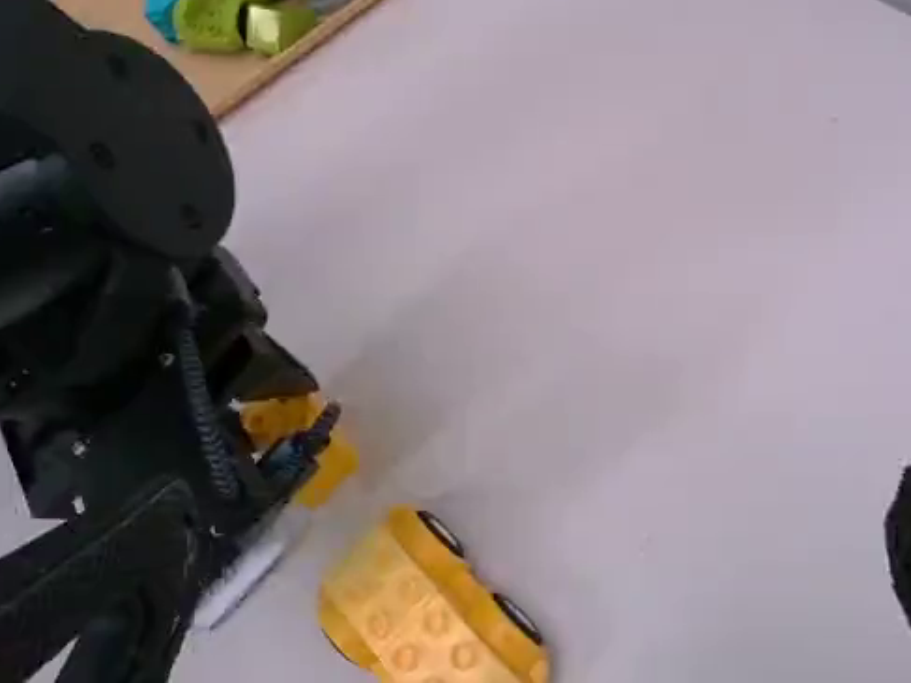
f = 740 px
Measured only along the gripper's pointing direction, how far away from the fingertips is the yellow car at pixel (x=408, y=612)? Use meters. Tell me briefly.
Approx. 0.120 meters.
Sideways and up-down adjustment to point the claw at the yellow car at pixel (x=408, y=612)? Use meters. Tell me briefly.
Translate 0.052 meters to the left and 0.178 meters down.
